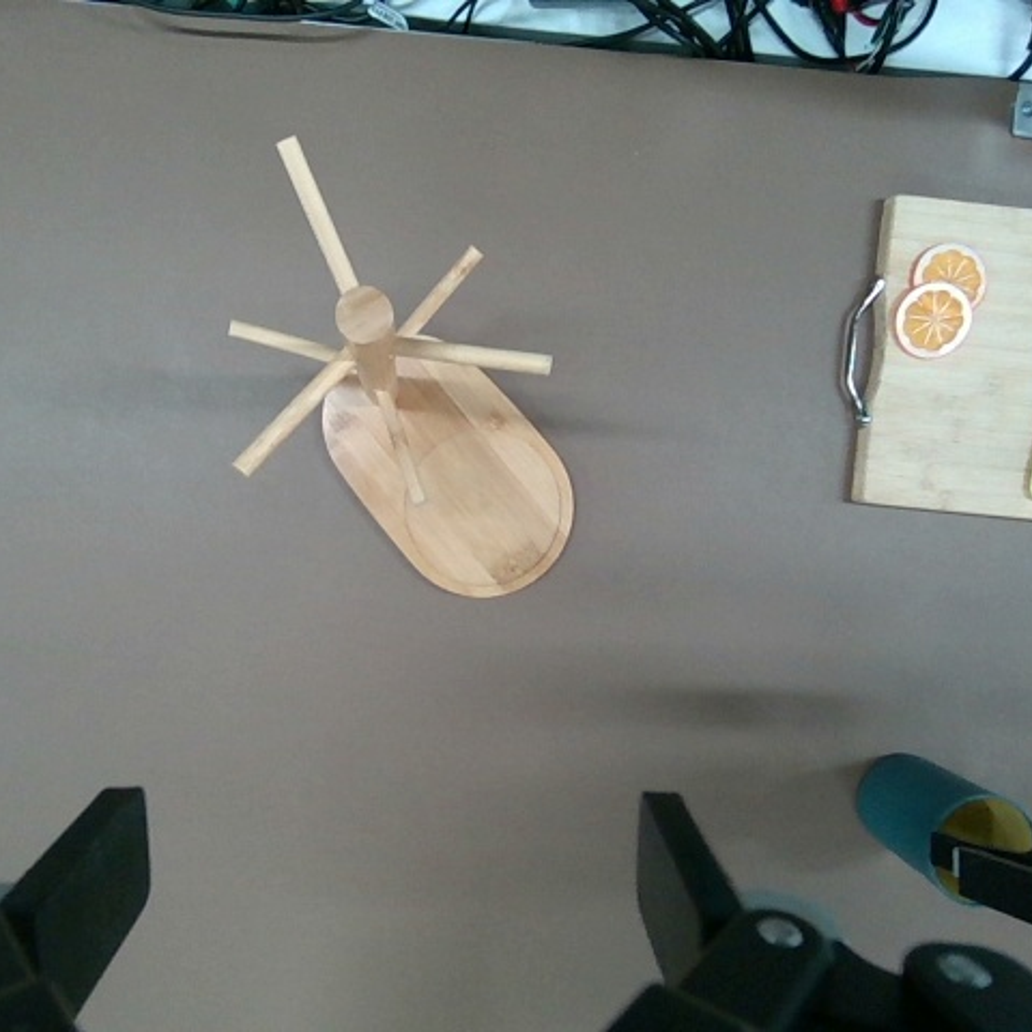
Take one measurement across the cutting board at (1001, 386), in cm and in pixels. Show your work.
Physical size ≈ 23.6 cm
Edges: (988, 514), (1021, 210)
Size in pixels = √((1021 - 988)² + (514 - 210)²) = 306 px
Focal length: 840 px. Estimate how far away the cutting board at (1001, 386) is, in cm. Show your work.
Depth = focal length × physical size / size in pixels = 840 × 23.6 / 306 = 64.8 cm
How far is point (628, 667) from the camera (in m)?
0.658
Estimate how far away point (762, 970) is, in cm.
9.8
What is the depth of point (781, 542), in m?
0.660
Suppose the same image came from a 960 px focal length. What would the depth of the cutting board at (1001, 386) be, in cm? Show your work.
Depth = focal length × physical size / size in pixels = 960 × 23.6 / 306 = 74.0 cm
